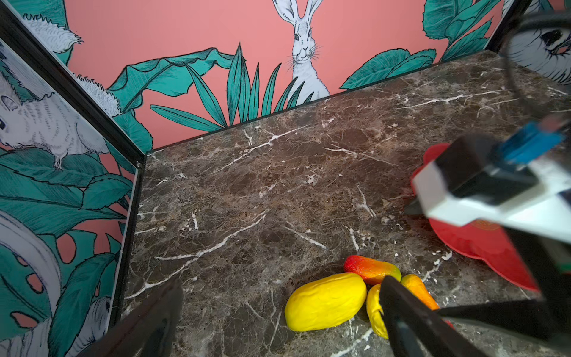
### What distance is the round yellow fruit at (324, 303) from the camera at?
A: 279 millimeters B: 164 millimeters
A: 279 millimeters

